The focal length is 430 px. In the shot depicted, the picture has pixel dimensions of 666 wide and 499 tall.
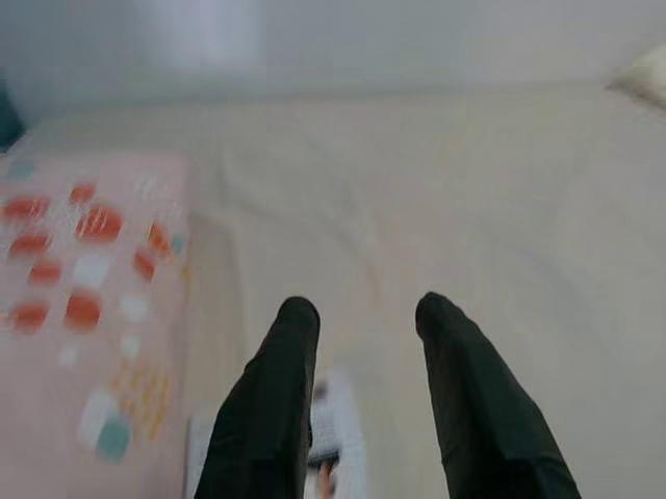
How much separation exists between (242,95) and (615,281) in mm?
683

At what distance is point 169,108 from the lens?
77.5 cm

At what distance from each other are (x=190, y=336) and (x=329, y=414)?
0.491 feet

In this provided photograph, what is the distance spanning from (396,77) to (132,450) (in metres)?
0.78

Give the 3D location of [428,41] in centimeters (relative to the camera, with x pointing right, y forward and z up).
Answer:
(17.4, 79.9, 39.3)

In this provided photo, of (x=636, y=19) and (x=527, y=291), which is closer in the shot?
(x=527, y=291)

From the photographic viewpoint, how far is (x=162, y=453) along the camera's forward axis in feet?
0.90

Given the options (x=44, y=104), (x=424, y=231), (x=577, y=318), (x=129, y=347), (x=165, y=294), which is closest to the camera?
(x=129, y=347)

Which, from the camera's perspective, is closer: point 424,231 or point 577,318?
point 577,318

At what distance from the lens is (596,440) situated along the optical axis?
319mm

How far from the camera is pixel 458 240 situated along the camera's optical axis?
1.630 feet

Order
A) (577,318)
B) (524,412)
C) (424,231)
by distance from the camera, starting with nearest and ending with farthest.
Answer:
(524,412) < (577,318) < (424,231)

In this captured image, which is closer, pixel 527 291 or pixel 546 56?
pixel 527 291

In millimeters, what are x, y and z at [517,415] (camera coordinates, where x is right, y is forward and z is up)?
(28, 65, -26)

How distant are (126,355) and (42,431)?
0.236 feet

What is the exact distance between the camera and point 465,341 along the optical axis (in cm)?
8.1

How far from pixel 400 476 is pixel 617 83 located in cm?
96.1

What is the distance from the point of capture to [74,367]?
0.25 meters

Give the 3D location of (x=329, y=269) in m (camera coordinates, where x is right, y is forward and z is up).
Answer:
(-0.008, 0.455, -0.023)

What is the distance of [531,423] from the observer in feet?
0.21

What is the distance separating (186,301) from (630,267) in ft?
1.55

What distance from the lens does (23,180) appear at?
363 millimetres

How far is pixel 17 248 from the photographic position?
0.987 feet
